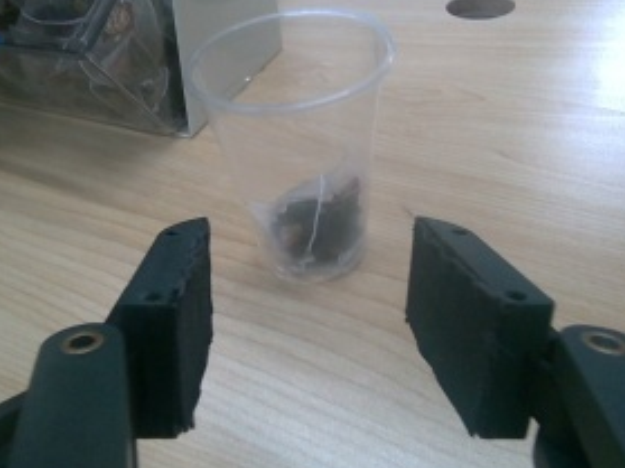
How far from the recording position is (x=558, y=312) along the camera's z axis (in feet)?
0.627

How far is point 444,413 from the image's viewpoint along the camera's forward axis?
169mm

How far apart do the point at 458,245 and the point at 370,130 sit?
0.081 meters

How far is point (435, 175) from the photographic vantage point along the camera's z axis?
252mm

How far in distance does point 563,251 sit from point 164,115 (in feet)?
0.722

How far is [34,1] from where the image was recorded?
0.285 metres

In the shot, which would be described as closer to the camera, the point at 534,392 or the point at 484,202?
the point at 534,392

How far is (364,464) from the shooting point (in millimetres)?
159

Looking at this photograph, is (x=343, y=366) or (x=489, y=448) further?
(x=343, y=366)

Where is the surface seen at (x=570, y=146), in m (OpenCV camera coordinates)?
(0.129, -0.044, 0.257)

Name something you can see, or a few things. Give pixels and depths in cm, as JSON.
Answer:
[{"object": "cup", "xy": [296, 137], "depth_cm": 15.0}, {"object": "dark tea bag", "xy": [316, 222], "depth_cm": 18.3}]

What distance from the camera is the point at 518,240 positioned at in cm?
21.7

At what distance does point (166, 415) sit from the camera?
0.074 metres

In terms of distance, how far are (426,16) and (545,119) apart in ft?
0.514

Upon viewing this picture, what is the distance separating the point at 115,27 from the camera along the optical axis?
0.229 meters

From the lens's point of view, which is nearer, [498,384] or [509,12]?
[498,384]

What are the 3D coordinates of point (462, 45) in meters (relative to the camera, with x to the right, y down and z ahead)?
(0.103, -0.130, 0.344)

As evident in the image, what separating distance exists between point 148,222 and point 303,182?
11.6cm
